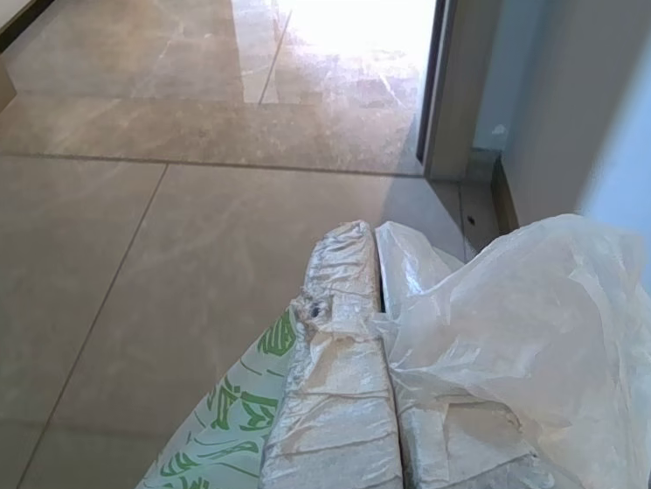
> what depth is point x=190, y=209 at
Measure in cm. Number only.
112.3
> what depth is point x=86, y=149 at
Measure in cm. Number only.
127.0
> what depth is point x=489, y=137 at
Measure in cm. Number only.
111.8
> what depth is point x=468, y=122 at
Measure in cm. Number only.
108.9
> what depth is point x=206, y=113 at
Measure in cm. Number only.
136.8
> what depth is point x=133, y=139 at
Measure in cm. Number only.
129.2
